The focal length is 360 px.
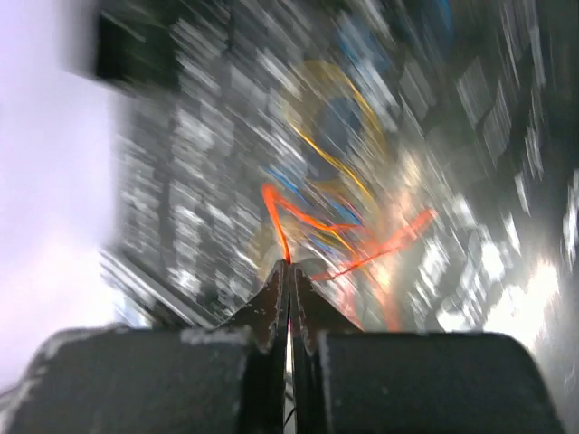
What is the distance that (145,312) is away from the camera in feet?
2.441

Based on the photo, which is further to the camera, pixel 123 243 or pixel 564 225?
pixel 123 243

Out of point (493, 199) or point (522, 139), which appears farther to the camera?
point (493, 199)

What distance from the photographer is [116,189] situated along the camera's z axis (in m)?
0.745

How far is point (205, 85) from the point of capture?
0.513 meters

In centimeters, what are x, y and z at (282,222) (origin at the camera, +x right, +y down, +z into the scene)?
(-1.3, 0.3, 46.0)

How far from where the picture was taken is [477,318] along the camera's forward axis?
32.6cm

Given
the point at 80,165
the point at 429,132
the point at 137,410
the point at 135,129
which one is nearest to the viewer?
the point at 137,410

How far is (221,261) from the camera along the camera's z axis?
55.5 cm

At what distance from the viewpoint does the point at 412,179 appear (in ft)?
1.132

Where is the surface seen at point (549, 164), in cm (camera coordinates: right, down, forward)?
(20.1, -4.4, 27.4)

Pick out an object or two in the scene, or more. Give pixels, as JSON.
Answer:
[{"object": "strand", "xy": [308, 218]}]

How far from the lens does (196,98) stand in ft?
1.743

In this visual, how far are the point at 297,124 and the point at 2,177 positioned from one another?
0.569 meters

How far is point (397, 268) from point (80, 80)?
67.8 centimetres

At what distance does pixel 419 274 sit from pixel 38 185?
70.8 cm

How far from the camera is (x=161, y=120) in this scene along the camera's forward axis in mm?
598

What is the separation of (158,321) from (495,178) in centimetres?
65.0
